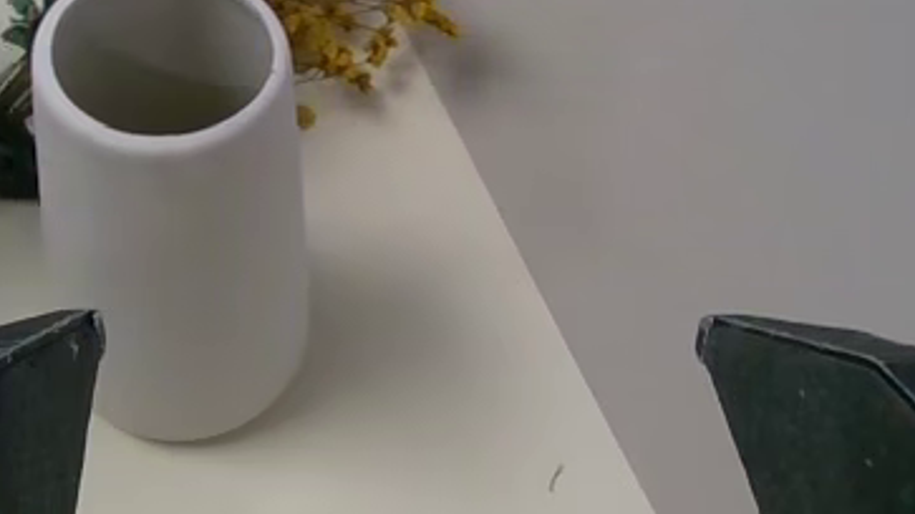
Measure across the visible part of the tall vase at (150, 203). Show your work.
Real size ≈ 6.4 cm
Edges: (44, 214), (300, 189)
Size in pixels = sqrt((300 - 44)^2 + (214 - 189)^2) = 257 px
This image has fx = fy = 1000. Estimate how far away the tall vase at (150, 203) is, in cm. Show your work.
Depth = focal length * real size / size in pixels = 1000 * 6.4 / 257 = 24.9 cm
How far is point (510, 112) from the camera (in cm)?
40.0
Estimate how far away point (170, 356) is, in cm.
27.4
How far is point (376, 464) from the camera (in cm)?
31.7
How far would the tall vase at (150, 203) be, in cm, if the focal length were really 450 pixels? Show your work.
Depth = focal length * real size / size in pixels = 450 * 6.4 / 257 = 11.2 cm
